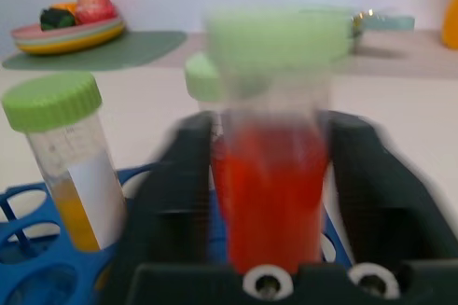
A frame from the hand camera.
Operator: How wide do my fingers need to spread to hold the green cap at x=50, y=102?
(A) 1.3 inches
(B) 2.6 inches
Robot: A
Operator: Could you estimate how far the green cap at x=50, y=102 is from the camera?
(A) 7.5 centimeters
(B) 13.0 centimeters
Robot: B
